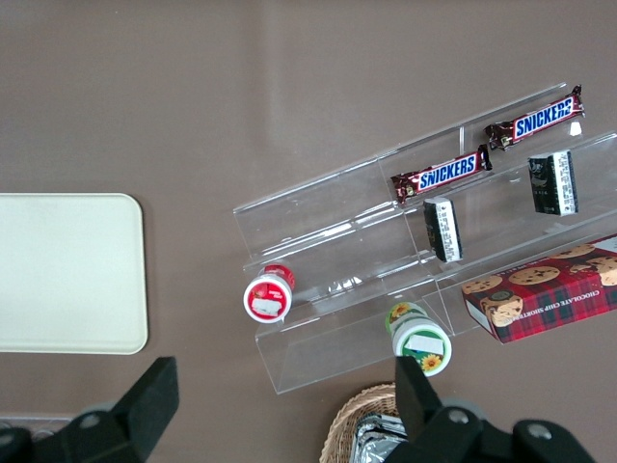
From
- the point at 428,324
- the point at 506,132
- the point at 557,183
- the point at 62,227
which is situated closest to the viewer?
the point at 428,324

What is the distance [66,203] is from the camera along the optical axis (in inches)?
23.46

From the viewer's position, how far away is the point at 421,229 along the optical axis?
577mm

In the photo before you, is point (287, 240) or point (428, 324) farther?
point (287, 240)

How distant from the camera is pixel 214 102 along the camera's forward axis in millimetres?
566

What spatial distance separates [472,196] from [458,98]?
0.466 ft

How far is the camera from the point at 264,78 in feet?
1.838

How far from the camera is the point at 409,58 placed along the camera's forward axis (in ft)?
1.798

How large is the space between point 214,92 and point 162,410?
519mm

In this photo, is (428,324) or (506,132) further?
(506,132)

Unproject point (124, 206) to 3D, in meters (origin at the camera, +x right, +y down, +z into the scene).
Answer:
(-0.290, -0.033, 0.588)

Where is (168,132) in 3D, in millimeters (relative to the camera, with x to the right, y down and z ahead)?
(-219, -144, 574)

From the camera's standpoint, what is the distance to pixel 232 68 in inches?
22.08

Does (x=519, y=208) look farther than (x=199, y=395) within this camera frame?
No

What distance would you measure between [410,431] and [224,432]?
0.604m

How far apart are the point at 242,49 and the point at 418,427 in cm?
56.3

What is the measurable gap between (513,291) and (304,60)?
410mm

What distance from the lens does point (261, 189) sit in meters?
0.577

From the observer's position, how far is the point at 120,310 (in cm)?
60.9

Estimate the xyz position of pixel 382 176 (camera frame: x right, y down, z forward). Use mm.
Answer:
(101, -78, 568)

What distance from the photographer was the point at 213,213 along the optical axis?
1.919 ft

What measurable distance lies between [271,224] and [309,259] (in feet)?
0.262

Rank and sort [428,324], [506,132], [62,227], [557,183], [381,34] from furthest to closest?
[62,227], [381,34], [506,132], [557,183], [428,324]
